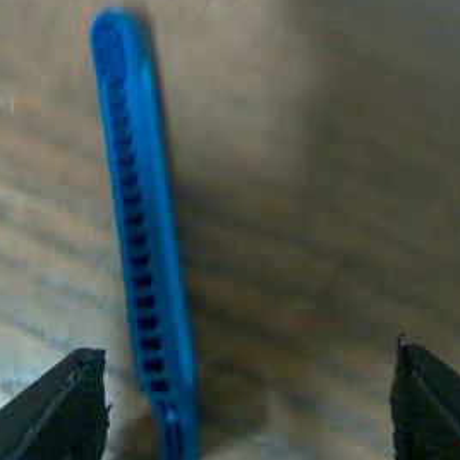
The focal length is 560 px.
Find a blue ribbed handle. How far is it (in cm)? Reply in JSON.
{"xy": [133, 129], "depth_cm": 12.6}
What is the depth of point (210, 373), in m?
0.125
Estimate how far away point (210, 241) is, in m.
0.130
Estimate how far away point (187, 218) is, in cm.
13.1
